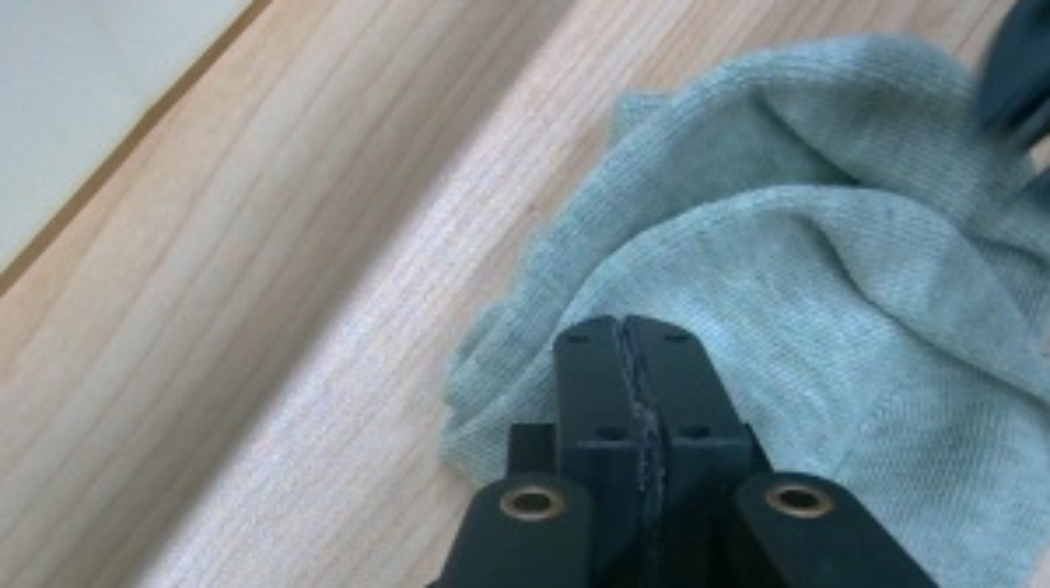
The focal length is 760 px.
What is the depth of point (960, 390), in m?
0.12
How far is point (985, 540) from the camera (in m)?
0.11
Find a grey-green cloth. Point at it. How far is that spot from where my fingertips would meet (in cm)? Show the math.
Where the fingertips would meet: pixel (635, 409), depth ≈ 11.2 cm
Grey-green cloth: pixel (799, 218), depth ≈ 11.0 cm
Ahead = object depth − fingertip depth = 11.0 − 11.2 = -0.2 cm
Right of the fingertips ≈ 2.4 cm
Down from the fingertips ≈ -2.8 cm
Straight-line distance = √(ahead² + right² + down²) = √((-0.2)² + 2.4² + (-2.8)²) = 3.7 cm
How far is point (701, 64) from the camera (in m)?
0.14
